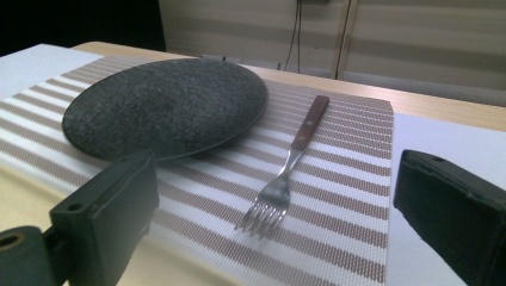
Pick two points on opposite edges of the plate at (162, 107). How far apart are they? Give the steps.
Real span ≈ 19.8 cm
Edges: (62, 125), (267, 95)
Span in the image = √((267 − 62)² + (125 − 95)²) = 207 px
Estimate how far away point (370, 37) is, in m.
1.216
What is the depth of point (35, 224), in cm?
17.7
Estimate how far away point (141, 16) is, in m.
1.087
